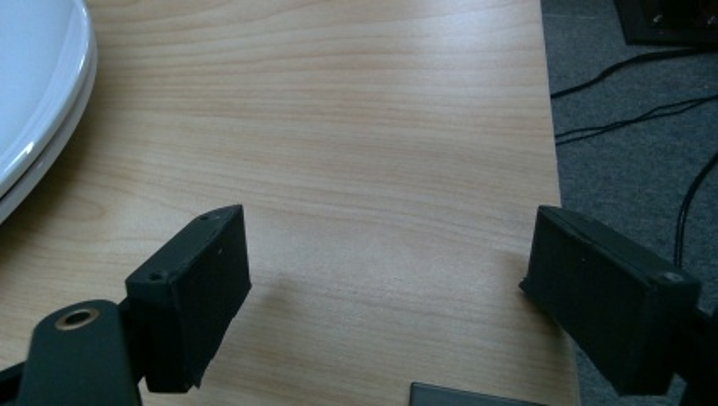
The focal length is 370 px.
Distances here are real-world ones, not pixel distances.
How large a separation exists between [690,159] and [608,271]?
3.616ft

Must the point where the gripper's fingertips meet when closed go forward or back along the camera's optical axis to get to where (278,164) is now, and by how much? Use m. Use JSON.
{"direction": "forward", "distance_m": 0.022}

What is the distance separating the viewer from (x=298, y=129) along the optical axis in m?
0.142

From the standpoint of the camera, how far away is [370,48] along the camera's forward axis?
6.36 inches

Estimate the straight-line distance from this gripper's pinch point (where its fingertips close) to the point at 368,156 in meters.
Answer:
0.033

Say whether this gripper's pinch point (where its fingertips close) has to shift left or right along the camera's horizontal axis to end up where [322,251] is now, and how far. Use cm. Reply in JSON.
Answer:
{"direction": "left", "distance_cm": 2.0}

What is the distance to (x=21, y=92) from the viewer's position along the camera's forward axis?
6.11 inches

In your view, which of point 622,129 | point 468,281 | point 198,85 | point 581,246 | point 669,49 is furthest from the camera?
point 669,49

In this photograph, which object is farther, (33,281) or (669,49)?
(669,49)

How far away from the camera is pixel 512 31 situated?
0.519ft

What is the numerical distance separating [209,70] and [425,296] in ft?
0.445

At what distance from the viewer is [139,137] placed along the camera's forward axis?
0.482 ft

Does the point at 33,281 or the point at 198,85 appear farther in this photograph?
the point at 198,85

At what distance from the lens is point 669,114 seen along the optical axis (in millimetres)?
943

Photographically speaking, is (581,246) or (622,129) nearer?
(581,246)

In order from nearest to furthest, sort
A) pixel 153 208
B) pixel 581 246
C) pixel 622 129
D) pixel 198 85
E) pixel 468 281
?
pixel 581 246 → pixel 468 281 → pixel 153 208 → pixel 198 85 → pixel 622 129

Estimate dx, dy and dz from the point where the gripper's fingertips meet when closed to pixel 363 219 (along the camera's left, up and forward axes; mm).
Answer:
(7, 3, 8)

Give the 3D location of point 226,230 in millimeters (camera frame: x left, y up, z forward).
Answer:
(28, -6, 79)

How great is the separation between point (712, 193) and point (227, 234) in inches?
43.80

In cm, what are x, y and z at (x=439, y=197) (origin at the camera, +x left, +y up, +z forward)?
(-2.7, 0.2, 12.1)

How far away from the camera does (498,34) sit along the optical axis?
0.518ft

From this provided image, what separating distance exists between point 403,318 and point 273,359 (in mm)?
38

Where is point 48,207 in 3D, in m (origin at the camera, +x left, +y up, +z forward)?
(0.115, -0.001, 0.135)

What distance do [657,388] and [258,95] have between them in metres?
0.152

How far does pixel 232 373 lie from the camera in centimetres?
10.0

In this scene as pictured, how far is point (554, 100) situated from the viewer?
100.1cm

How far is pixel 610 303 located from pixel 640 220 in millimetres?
942
